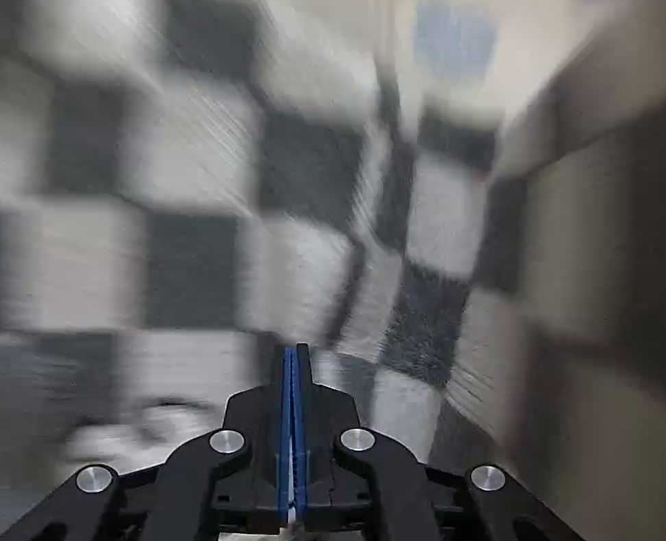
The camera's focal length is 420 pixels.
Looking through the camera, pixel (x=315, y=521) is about 65 mm away.
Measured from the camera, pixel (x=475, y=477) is 67 mm away.
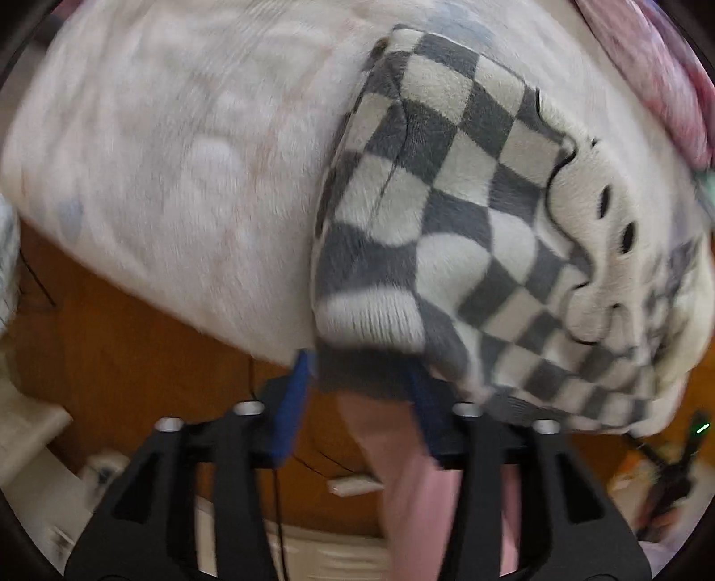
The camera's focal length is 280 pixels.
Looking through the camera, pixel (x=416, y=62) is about 102 mm away.
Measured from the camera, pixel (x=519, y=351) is 152 mm away.
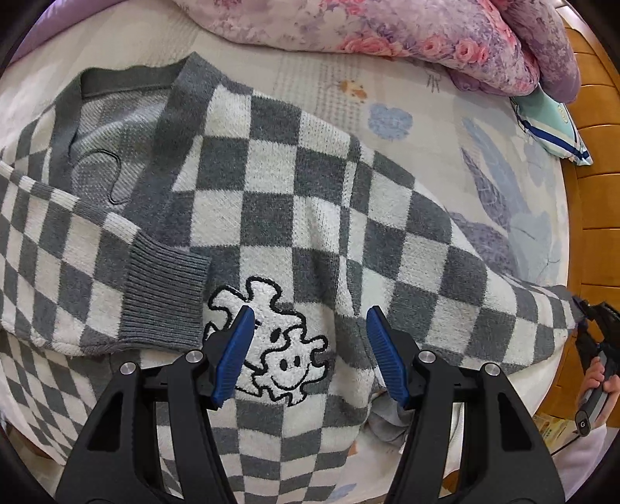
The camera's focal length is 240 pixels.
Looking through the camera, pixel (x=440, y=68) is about 247 mm away.
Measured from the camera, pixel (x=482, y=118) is 268 mm away.
